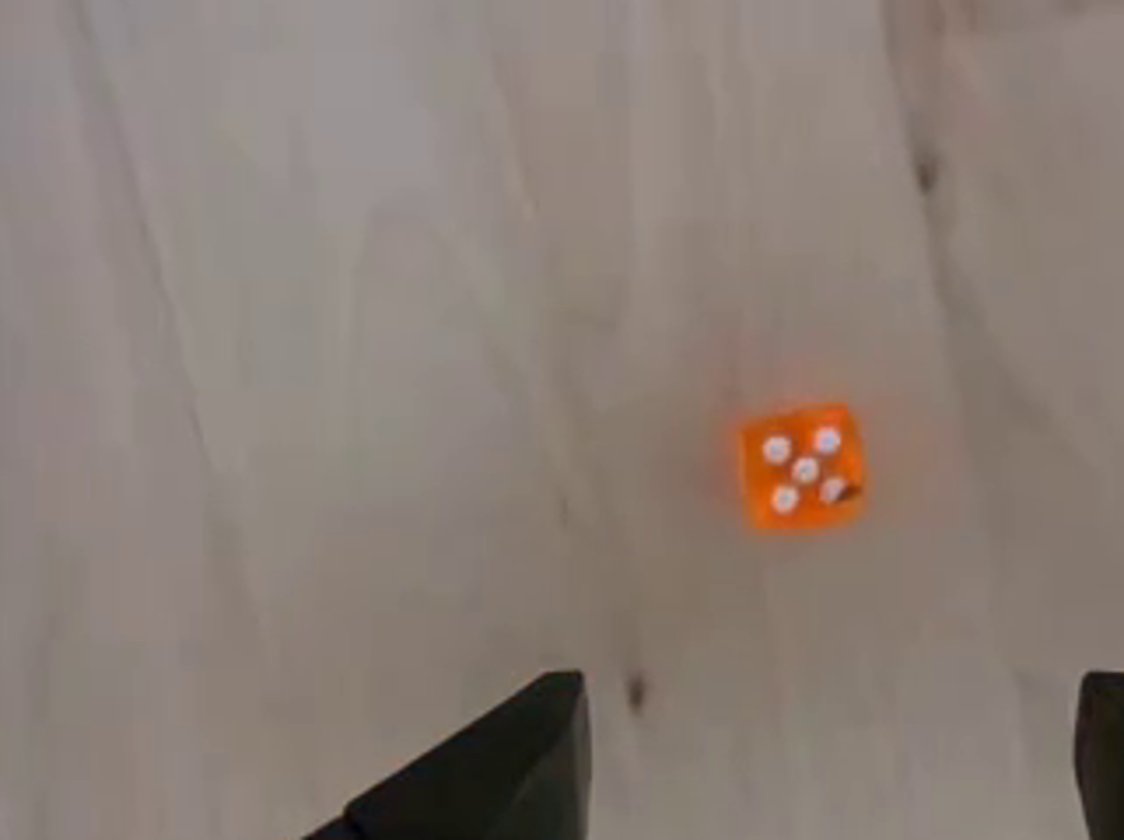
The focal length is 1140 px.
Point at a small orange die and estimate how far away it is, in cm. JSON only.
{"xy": [803, 442], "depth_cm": 14.5}
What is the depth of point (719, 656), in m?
0.15
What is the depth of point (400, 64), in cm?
14.3
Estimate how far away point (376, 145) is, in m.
0.14
